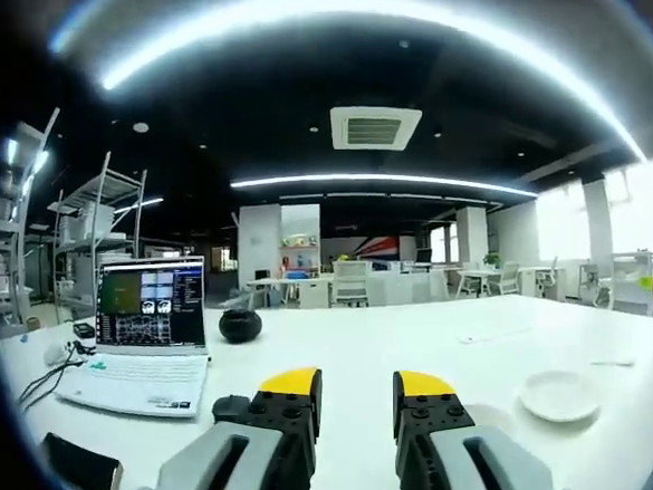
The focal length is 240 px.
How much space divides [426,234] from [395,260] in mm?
1041

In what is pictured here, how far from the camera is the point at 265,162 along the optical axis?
133.28 inches

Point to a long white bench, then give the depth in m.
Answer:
(444,336), 0.569 m

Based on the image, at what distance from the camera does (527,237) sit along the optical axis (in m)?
4.25

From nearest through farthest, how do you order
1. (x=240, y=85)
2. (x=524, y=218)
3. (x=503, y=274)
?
1. (x=240, y=85)
2. (x=503, y=274)
3. (x=524, y=218)

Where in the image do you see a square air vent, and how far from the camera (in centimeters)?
(374, 126), 231.9 centimeters

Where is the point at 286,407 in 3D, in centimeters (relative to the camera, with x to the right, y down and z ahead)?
(-1.6, 5.8, 6.9)

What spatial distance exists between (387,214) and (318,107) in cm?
358.8

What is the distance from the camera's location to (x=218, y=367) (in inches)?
16.82

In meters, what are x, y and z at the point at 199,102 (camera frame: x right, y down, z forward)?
(-1.339, -1.478, 1.834)

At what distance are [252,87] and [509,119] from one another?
2.81 m

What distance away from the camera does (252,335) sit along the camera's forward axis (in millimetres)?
630

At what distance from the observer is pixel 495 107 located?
1745 mm

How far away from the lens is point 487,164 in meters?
3.09

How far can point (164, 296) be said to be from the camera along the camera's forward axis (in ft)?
1.52

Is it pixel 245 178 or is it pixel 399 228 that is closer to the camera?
pixel 245 178

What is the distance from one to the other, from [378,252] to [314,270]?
180.9 cm

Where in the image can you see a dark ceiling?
(310, 67)

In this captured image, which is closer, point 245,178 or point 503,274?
point 503,274

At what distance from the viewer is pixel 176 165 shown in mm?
3020
